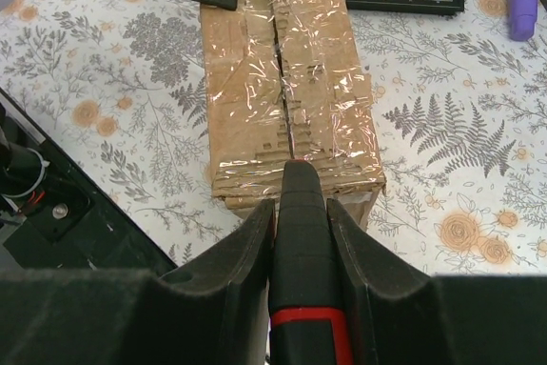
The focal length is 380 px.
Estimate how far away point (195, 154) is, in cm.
47.5
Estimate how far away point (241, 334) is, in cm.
7.1
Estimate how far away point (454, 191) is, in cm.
43.0
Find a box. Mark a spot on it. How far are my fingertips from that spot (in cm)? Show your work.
Where the fingertips would meet: at (301, 208), depth ≈ 14.9 cm
Box: at (290, 90), depth ≈ 24.1 cm
Ahead = object depth - fingertip depth = 24.1 - 14.9 = 9.2 cm
Right of the fingertips ≈ -0.8 cm
Down from the fingertips ≈ -6.4 cm
Total distance = sqrt(ahead^2 + right^2 + down^2) = sqrt(9.2^2 + (-0.8)^2 + (-6.4)^2) = 11.2 cm
